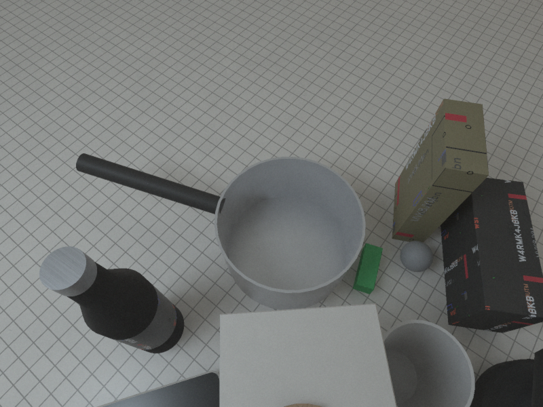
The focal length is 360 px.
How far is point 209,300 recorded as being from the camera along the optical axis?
457 millimetres

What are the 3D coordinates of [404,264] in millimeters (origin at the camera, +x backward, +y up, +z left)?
(-460, -79, -170)

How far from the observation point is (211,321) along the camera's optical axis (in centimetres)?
44.4

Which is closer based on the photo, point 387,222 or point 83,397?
point 83,397

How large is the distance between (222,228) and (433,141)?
0.859 feet

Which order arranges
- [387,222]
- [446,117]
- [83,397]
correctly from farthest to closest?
[387,222] → [83,397] → [446,117]

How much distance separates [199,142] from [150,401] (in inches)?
14.35

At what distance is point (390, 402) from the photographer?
0.839 feet

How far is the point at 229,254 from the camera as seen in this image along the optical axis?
1.581 feet

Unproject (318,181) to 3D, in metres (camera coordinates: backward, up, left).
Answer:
(-0.469, 0.029, -0.062)

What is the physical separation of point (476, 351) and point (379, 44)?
546 millimetres

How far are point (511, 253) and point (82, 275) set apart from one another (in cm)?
41.5

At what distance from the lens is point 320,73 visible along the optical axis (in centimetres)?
64.9

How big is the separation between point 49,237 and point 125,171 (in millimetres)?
185

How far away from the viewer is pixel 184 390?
0.401 metres

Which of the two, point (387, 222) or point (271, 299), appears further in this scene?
point (387, 222)

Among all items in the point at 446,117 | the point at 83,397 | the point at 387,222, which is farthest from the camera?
the point at 387,222

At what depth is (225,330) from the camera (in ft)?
0.917

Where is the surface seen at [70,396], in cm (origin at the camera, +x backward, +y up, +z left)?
(-40.6, -21.8, 22.7)

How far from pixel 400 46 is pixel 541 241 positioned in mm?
417

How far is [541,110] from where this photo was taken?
60.5 cm

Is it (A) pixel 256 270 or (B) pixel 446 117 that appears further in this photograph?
(A) pixel 256 270

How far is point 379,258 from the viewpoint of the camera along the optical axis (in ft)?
1.502
